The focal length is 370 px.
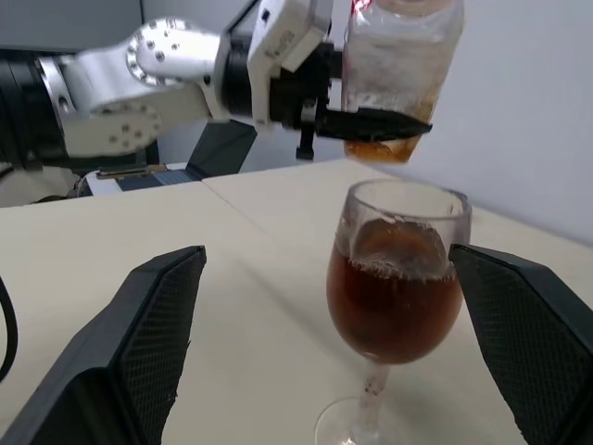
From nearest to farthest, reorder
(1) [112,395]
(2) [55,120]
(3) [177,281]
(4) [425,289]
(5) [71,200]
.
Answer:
(1) [112,395]
(3) [177,281]
(4) [425,289]
(2) [55,120]
(5) [71,200]

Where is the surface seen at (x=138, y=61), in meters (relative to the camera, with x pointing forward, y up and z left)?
(0.244, 0.107, 0.103)

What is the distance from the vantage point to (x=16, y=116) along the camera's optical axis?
8.70 inches

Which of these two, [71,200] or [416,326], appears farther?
[71,200]

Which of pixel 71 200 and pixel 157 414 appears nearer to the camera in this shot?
pixel 157 414

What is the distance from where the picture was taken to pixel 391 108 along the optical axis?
0.239 m

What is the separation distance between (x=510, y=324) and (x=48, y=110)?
0.885 feet

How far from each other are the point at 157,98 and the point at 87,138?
5.6 cm

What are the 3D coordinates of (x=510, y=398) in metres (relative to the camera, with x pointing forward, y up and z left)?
(0.075, -0.037, -0.045)

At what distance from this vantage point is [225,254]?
46.9 cm

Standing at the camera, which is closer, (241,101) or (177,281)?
(177,281)

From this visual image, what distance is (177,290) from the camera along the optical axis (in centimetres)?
8.0

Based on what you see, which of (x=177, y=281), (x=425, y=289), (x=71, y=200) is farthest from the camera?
(x=71, y=200)

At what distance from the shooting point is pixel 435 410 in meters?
0.263

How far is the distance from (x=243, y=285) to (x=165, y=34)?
0.257 meters

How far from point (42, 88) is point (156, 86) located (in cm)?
6.8

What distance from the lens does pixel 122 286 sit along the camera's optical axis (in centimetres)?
7.2

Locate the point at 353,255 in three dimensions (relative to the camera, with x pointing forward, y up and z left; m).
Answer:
(0.178, -0.016, -0.030)

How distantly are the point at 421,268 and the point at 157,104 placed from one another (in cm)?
20.0

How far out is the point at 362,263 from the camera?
174 mm

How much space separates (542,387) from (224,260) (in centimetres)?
40.9

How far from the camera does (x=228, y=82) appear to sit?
9.89 inches

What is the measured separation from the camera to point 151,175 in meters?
0.954
